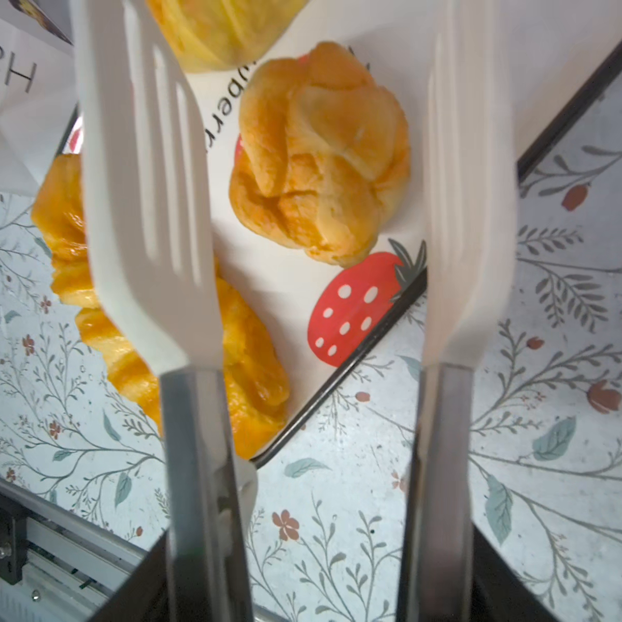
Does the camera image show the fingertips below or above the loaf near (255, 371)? The fingertips appear below the loaf near (255, 371) in the camera image.
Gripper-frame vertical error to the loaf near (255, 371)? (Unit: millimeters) Go 20 mm down.
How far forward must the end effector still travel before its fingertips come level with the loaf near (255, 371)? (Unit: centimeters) Approx. 8.1 cm.
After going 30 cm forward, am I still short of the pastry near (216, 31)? No
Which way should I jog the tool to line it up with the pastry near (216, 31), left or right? From what I can see, left.
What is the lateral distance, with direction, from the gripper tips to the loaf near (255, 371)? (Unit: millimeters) Roughly 33 mm left.
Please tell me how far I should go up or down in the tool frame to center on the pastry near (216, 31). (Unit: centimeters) It's 12.4 cm up in the gripper's frame.
